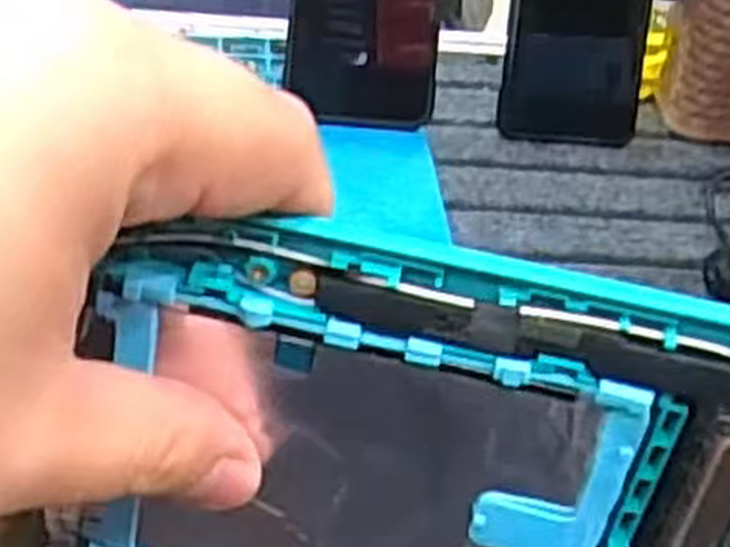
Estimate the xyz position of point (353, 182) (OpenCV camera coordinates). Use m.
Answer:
(-0.006, -0.046, 0.571)

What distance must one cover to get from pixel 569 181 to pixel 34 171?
486 mm

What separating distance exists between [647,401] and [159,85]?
10.2cm

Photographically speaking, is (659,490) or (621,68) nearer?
(659,490)

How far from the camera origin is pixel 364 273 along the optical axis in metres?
0.200

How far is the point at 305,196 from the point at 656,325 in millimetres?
65

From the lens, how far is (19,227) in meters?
0.144

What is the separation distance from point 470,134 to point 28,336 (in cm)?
48.6

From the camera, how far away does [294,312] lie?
0.203 m

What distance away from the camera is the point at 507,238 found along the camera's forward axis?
564mm

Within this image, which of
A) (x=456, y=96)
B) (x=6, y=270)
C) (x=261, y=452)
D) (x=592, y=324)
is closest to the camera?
(x=6, y=270)

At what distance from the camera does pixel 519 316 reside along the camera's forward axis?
0.653 ft

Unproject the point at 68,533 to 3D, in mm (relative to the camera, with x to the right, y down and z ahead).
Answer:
(-64, 57, 244)

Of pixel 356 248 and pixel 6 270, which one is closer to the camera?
pixel 6 270

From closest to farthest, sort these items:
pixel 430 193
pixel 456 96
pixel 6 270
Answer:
pixel 6 270 → pixel 430 193 → pixel 456 96

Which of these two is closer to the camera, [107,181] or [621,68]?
[107,181]

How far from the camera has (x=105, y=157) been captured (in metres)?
0.152

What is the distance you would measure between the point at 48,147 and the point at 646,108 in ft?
1.840

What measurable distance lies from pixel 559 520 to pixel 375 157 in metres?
0.388

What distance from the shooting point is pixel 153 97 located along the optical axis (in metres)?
0.156

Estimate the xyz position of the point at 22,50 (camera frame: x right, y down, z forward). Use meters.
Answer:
(-0.044, -0.029, 0.143)

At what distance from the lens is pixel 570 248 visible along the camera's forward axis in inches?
22.34

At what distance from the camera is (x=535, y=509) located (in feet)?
0.716
